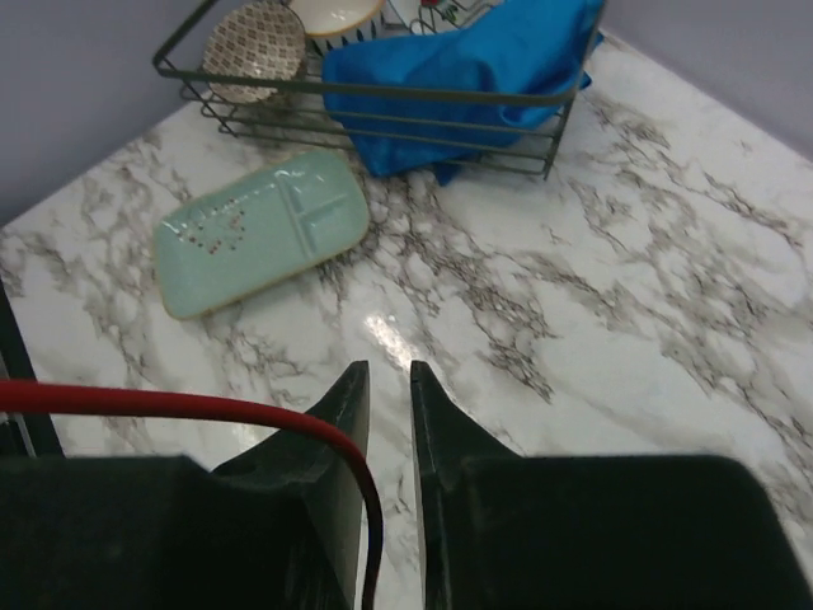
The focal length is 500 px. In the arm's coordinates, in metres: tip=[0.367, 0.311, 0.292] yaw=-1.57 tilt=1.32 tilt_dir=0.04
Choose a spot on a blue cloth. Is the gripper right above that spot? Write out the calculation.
Blue cloth: pixel (483, 64)
Where the gripper would land: (455, 481)
Offset right in the picture ≈ 0.046 m
Offset up in the picture ≈ 0.296 m
Picture right, in the arm's axes = (cos(yaw), sin(yaw)) = (cos(-1.57), sin(-1.57)) = (0.001, -1.000)
Picture up, in the arm's axes = (-sin(yaw), cos(yaw)) = (1.000, 0.001)
Move = offset right · picture right + offset up · picture up = 0.046 · (0.001, -1.000) + 0.296 · (1.000, 0.001) = (0.296, -0.046) m
Target = tip + move = (0.367, 0.311) + (0.296, -0.046) = (0.663, 0.265) m
Distance to move = √(0.296² + (-0.046)²) = 0.300 m
Lined up (within 0.02 m)? 0.300 ≥ 0.02, so no
